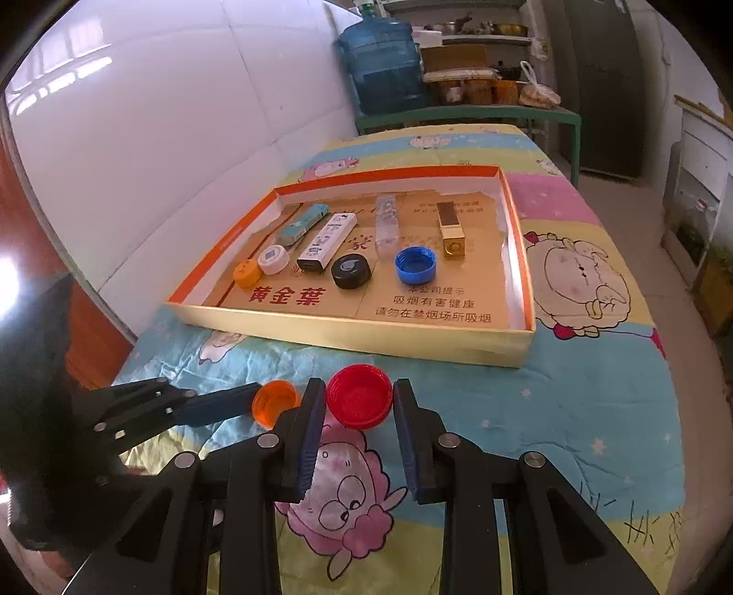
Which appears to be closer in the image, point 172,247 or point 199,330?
point 199,330

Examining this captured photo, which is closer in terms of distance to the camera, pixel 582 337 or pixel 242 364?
pixel 582 337

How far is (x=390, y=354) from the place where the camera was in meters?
0.17

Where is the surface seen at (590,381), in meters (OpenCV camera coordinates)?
(0.131, 0.039, 0.119)

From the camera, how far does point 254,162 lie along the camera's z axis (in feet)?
1.46

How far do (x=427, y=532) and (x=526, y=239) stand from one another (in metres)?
0.23

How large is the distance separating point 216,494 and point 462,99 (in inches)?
43.96

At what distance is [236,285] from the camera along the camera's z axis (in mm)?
266

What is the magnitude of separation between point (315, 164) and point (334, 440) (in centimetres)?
55.4

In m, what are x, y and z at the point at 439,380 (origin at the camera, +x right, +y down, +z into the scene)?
(0.043, 0.037, 0.150)

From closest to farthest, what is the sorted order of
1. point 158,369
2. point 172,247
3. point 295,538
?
1. point 295,538
2. point 158,369
3. point 172,247

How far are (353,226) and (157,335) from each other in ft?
0.81

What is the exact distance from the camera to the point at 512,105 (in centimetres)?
66.5

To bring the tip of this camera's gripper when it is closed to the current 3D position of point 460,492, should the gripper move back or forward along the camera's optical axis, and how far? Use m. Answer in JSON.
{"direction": "back", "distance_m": 0.073}

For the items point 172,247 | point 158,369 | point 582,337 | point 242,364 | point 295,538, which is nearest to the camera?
point 295,538

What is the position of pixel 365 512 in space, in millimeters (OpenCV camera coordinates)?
(2, 95, 110)

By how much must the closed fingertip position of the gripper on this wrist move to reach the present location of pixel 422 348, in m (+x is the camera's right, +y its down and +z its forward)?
(0.032, -0.017, 0.023)

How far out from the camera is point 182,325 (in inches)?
9.93

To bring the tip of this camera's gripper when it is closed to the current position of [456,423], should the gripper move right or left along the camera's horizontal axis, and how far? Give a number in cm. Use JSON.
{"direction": "right", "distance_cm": 4.7}

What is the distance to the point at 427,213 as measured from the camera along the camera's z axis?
26.7cm

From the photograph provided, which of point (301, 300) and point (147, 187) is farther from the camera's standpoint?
point (147, 187)

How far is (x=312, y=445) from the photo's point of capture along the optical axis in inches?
3.47

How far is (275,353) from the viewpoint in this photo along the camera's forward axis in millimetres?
192

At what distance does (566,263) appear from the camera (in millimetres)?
181

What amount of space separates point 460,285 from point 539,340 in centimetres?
6.9

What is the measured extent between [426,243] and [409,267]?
36 millimetres

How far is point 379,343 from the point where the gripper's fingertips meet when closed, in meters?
0.04
